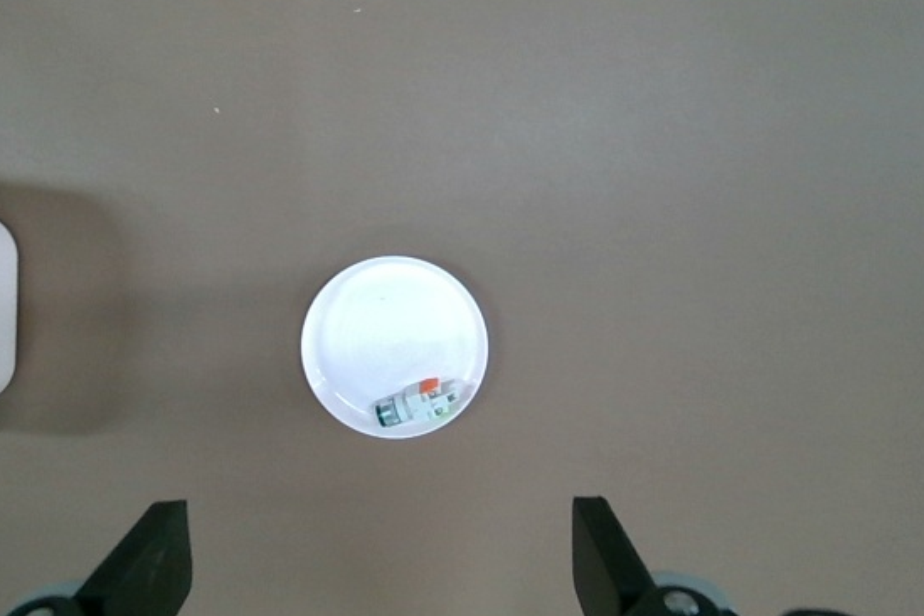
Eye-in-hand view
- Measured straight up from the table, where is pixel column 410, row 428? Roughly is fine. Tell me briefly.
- It's 2 cm up.
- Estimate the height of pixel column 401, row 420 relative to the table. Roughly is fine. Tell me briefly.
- Its height is 3 cm.
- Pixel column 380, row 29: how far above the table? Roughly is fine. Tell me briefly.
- Its height is 0 cm.
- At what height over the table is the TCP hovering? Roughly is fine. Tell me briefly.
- I'd estimate 49 cm.
